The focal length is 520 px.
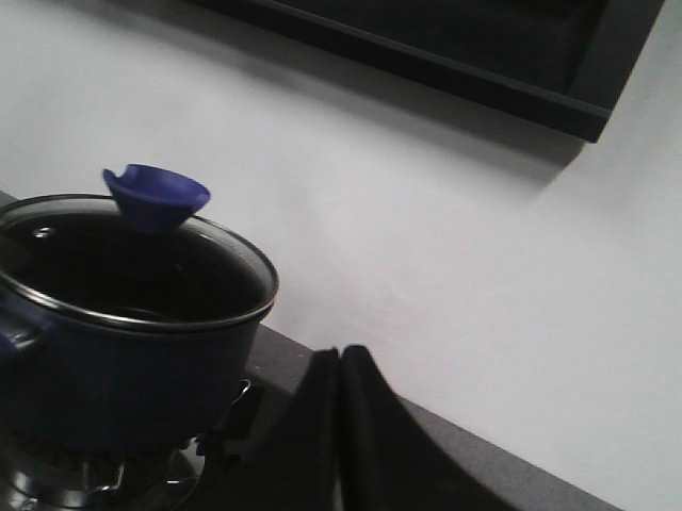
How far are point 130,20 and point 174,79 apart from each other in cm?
8.1

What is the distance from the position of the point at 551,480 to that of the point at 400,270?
9.88 inches

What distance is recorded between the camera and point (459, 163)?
49.2cm

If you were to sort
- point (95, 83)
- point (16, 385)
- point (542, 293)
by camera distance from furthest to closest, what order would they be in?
point (95, 83)
point (542, 293)
point (16, 385)

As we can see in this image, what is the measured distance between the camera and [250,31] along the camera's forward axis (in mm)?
538

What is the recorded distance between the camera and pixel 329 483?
0.062 m

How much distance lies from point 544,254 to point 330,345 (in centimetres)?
23.9

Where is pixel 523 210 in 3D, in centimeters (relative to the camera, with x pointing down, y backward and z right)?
(-3.0, -48.1, 17.0)

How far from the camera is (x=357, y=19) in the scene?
0.462 meters

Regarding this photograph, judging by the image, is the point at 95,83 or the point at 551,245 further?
the point at 95,83

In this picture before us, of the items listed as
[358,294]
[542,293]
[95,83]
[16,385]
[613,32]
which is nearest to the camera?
[16,385]

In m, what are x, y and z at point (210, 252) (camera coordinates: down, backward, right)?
(0.007, -0.370, -0.090)

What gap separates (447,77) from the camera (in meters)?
0.438

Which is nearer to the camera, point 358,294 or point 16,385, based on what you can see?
point 16,385

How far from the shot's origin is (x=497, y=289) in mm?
503

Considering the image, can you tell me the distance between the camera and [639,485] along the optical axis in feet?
1.626

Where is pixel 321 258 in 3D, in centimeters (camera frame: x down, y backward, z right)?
(1.6, -55.6, -1.7)

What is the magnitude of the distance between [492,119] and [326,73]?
16.6cm

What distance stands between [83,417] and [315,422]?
244mm

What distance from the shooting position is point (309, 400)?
87 millimetres

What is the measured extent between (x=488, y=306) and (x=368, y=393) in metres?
0.444

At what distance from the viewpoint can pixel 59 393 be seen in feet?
0.885

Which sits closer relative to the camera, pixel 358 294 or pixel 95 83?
pixel 358 294
